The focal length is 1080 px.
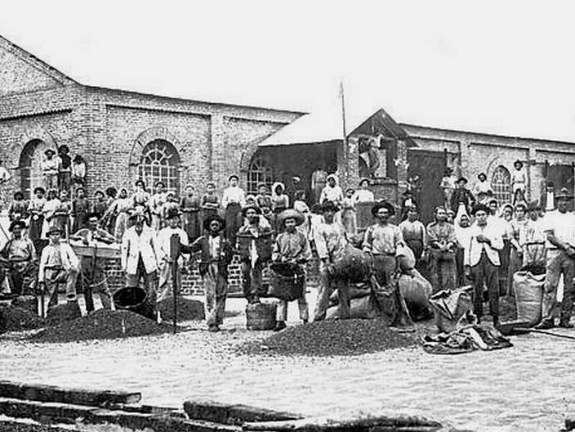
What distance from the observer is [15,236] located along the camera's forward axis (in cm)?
2010

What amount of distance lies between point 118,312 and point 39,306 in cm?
348

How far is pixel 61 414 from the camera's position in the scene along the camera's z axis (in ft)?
30.0

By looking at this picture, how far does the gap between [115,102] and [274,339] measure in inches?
588

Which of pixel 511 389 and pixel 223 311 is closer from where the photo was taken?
pixel 511 389

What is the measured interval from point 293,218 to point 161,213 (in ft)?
20.5

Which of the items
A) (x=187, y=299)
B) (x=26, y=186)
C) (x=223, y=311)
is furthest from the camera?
(x=26, y=186)

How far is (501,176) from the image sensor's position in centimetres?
3785

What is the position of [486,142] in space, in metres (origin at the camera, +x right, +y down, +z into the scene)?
(6.77, -2.49, 36.69)

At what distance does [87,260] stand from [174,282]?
4.85 m

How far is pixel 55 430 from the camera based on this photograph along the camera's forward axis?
28.5ft

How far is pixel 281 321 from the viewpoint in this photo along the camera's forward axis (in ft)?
54.2

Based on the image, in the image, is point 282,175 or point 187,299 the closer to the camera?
point 187,299

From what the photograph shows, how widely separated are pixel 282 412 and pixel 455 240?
9969 mm

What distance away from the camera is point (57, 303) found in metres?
19.1

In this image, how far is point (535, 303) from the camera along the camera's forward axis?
51.6 feet

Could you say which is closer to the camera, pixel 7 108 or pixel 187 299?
pixel 187 299

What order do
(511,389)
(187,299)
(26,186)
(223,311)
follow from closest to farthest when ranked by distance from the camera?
1. (511,389)
2. (223,311)
3. (187,299)
4. (26,186)

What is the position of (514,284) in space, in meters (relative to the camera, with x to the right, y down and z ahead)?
(3.36, 1.01, 15.99)

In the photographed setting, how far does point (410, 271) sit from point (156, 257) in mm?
4655

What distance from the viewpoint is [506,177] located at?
3806 cm

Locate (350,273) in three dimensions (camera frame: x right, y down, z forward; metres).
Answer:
(0.90, 0.82, 15.39)

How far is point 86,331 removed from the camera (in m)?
16.0
